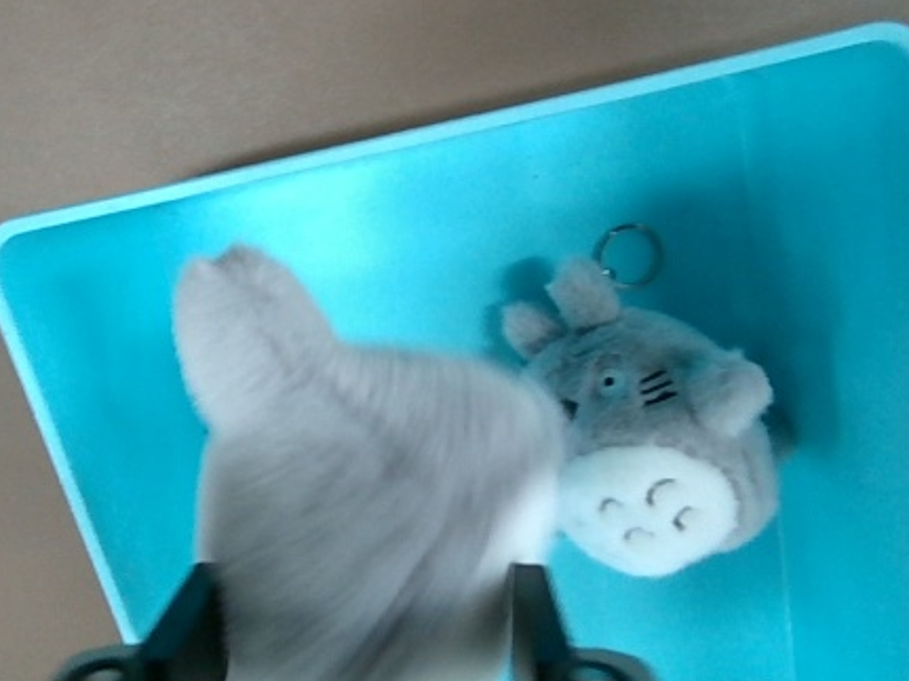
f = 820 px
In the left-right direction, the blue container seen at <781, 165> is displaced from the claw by 13 centimetres right.
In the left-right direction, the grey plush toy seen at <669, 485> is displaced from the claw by 9 centimetres right.
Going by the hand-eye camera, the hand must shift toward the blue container up.
